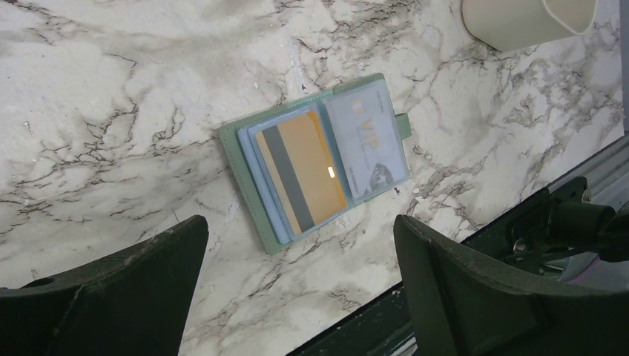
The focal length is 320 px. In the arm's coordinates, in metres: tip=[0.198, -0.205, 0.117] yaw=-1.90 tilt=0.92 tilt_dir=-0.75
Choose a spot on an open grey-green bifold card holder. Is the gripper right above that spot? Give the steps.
Open grey-green bifold card holder: at (371, 133)
Spot straight below the gripper: (243, 201)
Error right in the image: about 0.108 m
Error up in the image: about 0.052 m
Image right, in the arm's axes = (cos(yaw), sin(yaw)) = (cos(-1.90), sin(-1.90)) = (-0.323, -0.946)
Image up, in the arm's axes = (-sin(yaw), cos(yaw)) = (0.946, -0.323)
Move = error right * image right + error up * image up = 0.108 * (-0.323, -0.946) + 0.052 * (0.946, -0.323) = (0.014, -0.119) m
Target = tip + move = (0.198, -0.205) + (0.014, -0.119) = (0.212, -0.324) m
Length of the move = sqrt(0.014^2 + (-0.119)^2) = 0.120 m
Lined up (within 0.02 m)? 0.120 >= 0.02, so no
